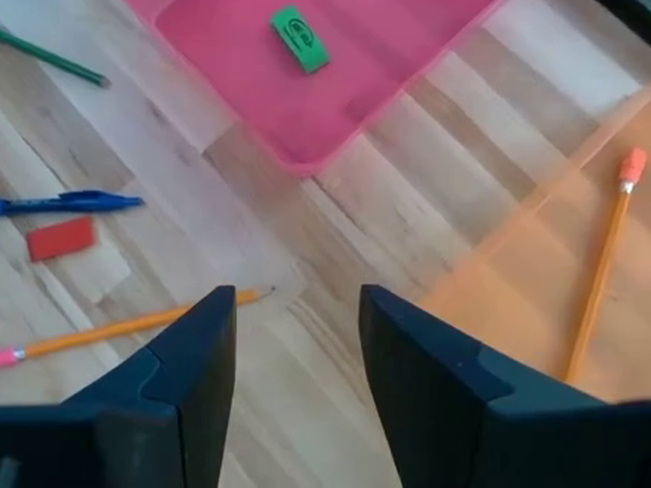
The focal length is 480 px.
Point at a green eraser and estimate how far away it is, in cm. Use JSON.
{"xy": [299, 37], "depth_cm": 33.5}
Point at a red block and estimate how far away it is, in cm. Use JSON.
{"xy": [59, 238], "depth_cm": 33.0}
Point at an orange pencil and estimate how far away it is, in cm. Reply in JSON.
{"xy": [635, 163], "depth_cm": 30.4}
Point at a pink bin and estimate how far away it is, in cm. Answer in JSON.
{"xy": [388, 6], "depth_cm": 34.3}
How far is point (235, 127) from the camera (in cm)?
33.8
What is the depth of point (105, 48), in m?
0.355
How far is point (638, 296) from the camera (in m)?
0.302
